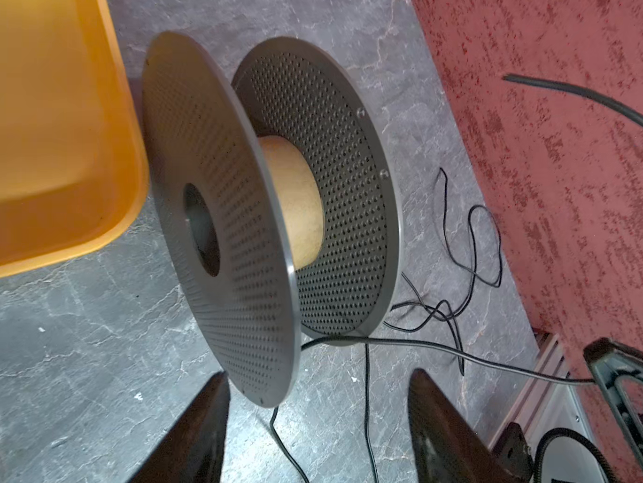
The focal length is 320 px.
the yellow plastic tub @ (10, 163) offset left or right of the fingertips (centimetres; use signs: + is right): -21.5
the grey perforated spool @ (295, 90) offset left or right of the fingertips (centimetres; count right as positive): -1.2
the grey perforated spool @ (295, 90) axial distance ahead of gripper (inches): 6.1
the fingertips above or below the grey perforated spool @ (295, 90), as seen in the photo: below
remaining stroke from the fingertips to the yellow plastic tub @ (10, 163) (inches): 6.1
